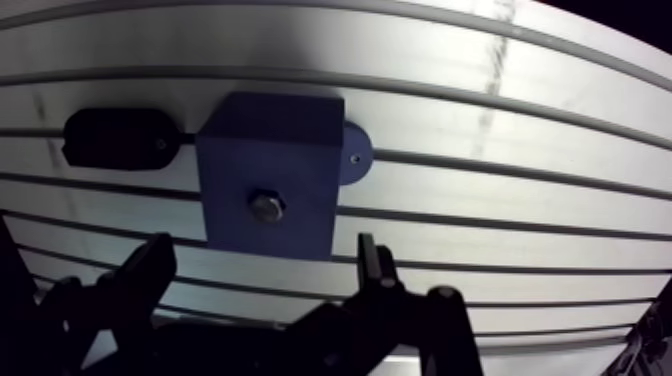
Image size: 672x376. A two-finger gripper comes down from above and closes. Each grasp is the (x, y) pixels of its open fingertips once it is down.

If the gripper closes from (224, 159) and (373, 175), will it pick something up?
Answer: No

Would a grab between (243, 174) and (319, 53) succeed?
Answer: No

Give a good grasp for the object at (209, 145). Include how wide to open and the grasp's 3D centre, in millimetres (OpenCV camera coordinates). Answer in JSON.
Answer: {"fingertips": [[204, 114], [352, 172]], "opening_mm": 90, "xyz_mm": [-29, -31, 209]}

